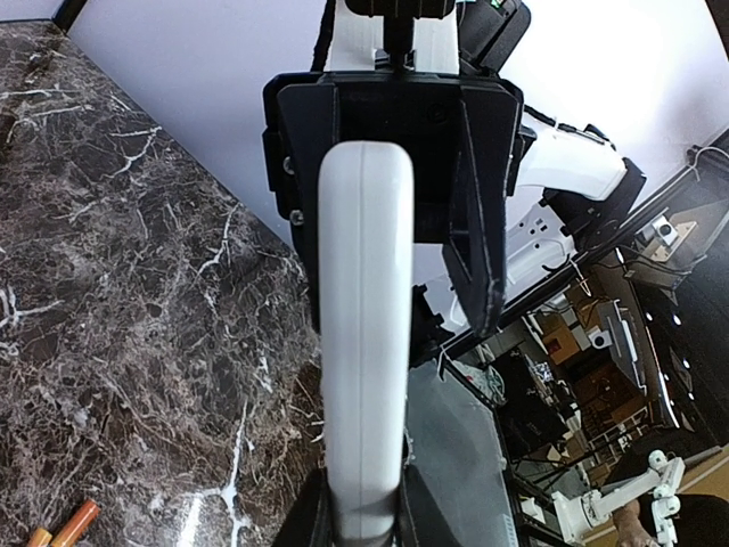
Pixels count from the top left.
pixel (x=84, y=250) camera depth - 298mm
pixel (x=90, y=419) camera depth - 221mm
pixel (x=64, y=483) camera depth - 177mm
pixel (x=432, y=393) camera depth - 704mm
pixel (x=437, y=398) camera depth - 714mm
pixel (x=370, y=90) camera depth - 123mm
